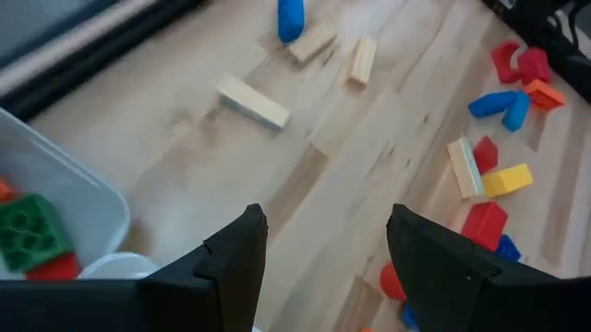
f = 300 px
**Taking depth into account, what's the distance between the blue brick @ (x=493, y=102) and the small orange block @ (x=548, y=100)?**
Close to 132 mm.

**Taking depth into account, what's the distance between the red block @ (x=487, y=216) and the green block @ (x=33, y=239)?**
Close to 439 mm.

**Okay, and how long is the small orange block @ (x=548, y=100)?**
Probably 63 mm.

